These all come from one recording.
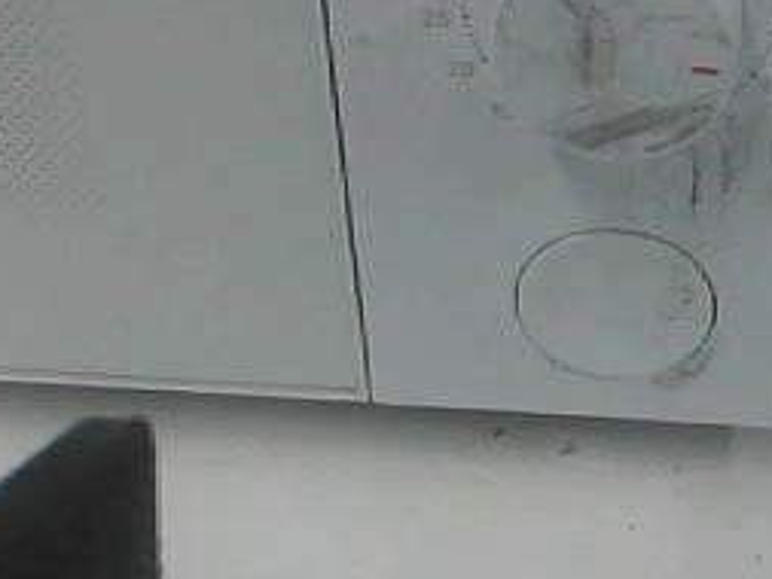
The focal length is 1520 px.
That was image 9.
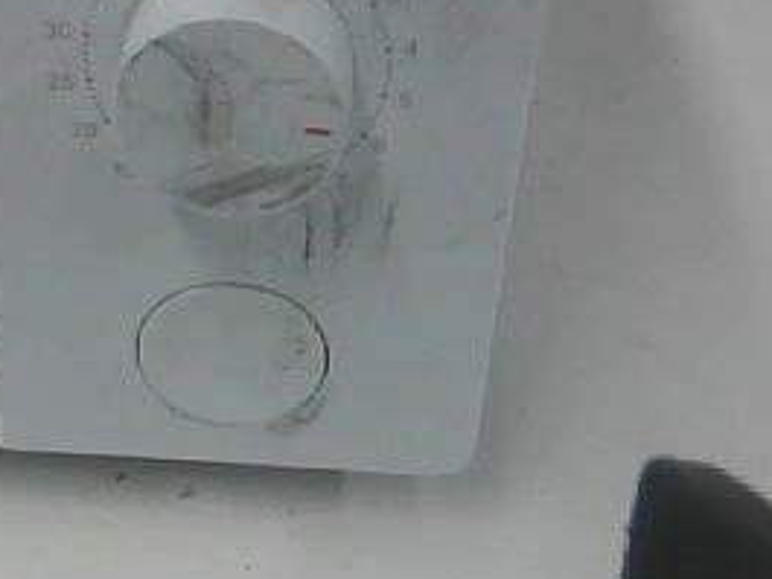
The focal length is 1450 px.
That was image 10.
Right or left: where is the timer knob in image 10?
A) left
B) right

A

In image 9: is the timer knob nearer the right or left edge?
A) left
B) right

B

